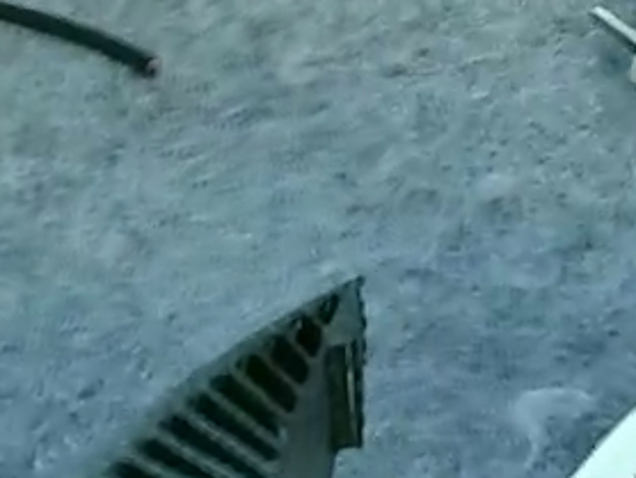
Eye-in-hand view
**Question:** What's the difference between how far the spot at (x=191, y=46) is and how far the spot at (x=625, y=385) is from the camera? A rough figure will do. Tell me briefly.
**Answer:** 53 millimetres, approximately.

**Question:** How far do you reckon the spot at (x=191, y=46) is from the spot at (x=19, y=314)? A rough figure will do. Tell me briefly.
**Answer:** They're about 72 millimetres apart.

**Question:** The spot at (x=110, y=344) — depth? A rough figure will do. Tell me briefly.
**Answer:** It's 228 millimetres away.

